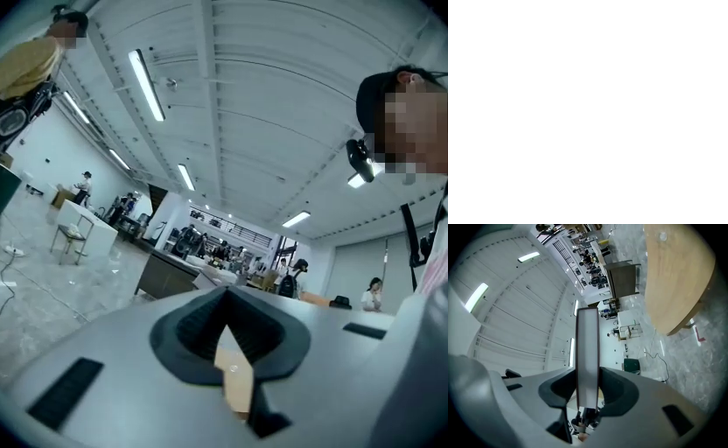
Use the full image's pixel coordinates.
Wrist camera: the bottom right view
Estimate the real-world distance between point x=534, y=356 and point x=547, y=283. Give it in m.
It's about 2.62 m.
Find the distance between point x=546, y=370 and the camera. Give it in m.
Maybe 1.45 m.
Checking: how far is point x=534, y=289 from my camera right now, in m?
The camera is 1.46 m from point x=534, y=289.
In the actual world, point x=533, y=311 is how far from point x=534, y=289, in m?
The distance is about 0.78 m.
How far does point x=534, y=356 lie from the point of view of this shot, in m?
Estimated at 1.34 m.
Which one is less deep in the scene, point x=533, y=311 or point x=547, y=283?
Point x=533, y=311 sits closer.
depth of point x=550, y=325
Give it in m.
Depth: 2.00 m.
